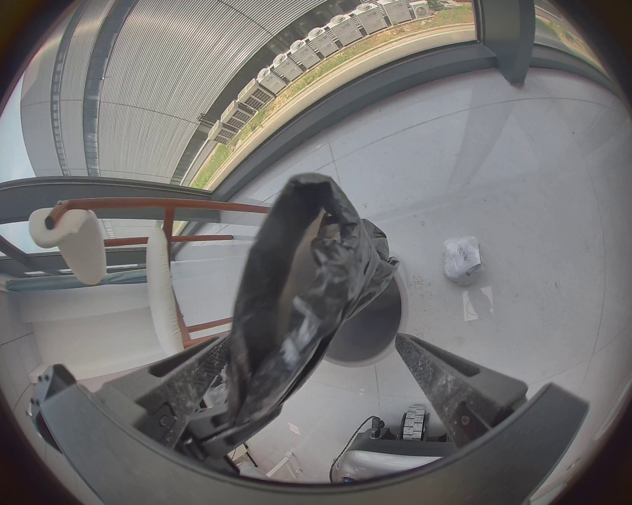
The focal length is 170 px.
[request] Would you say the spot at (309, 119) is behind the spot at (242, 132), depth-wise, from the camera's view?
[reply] No
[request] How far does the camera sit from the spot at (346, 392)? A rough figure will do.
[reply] 51 centimetres
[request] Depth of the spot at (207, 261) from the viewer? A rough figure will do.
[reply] 107 centimetres
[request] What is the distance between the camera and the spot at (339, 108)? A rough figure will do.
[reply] 42 centimetres
